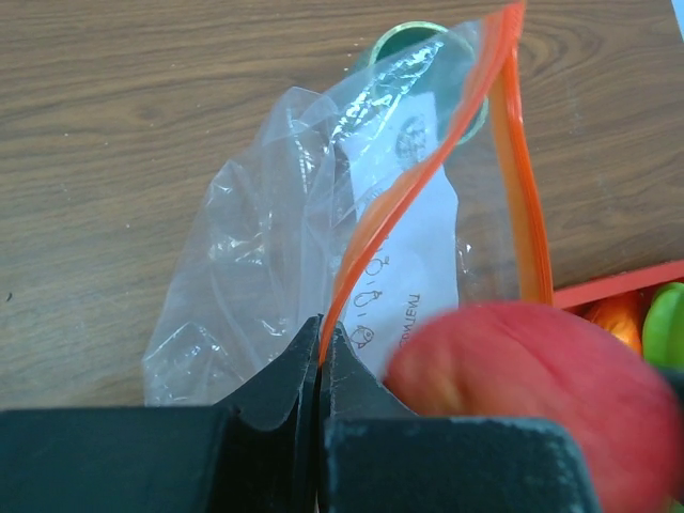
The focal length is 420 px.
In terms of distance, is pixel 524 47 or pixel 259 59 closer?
pixel 259 59

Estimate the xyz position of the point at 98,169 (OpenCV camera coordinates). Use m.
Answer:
(-0.180, -0.065, 0.296)

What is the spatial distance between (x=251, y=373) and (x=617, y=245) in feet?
1.256

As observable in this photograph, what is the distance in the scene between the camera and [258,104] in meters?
0.334

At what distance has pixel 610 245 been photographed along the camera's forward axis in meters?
0.425

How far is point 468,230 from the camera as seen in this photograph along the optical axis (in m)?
0.379

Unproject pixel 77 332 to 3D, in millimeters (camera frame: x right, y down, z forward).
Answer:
(-186, 50, 282)

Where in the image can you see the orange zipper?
(428, 171)

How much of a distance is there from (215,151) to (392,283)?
22.3 cm

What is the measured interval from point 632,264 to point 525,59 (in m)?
0.239

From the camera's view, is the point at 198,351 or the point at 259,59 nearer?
the point at 198,351

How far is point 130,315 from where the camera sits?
0.292 m

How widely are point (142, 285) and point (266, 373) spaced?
0.241m

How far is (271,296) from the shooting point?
31.4cm

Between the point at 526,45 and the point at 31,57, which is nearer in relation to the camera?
the point at 31,57

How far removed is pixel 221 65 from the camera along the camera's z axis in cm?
32.9

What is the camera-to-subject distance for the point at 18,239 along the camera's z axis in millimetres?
278

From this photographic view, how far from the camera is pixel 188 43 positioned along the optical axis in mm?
324
